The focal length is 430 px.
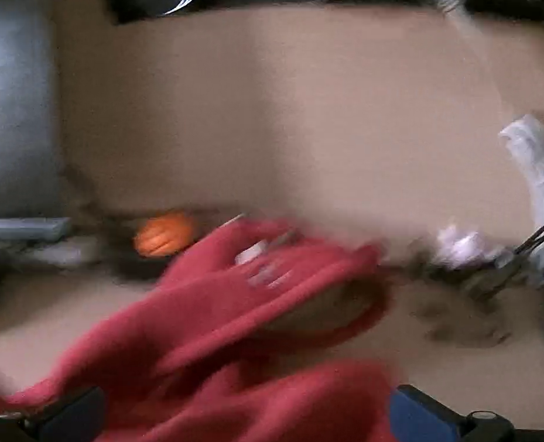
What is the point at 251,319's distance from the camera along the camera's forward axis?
28.3 centimetres

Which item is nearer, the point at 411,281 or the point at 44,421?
the point at 44,421

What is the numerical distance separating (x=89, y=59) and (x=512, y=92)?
1.549 feet

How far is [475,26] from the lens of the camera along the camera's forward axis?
37.6 cm

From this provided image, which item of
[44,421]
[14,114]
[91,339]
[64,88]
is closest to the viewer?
[44,421]

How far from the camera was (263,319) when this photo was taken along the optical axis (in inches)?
11.10

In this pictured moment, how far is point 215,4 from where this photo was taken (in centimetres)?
42.3

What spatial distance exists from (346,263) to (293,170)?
209 mm

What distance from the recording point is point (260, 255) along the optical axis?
32.4 cm

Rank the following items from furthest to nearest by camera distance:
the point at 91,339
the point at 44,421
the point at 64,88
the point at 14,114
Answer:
the point at 64,88, the point at 14,114, the point at 91,339, the point at 44,421

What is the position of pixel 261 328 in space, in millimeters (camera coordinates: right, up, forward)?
(-7, -76, 308)

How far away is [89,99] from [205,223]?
0.21 m

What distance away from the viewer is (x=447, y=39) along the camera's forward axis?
39.1cm

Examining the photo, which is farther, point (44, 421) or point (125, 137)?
point (125, 137)

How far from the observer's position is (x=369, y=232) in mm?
487

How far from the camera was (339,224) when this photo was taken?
494mm

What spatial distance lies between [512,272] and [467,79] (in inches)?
8.01

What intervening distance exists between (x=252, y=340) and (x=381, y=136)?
0.841 feet

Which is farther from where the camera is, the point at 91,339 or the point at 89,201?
the point at 89,201

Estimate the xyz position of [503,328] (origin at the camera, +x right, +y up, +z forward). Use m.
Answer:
(0.230, -0.097, 0.384)

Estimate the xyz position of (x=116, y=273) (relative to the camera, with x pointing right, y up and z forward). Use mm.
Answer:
(-187, -61, 509)

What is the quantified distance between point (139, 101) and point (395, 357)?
1.283 feet

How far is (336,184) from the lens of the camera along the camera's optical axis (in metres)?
0.48
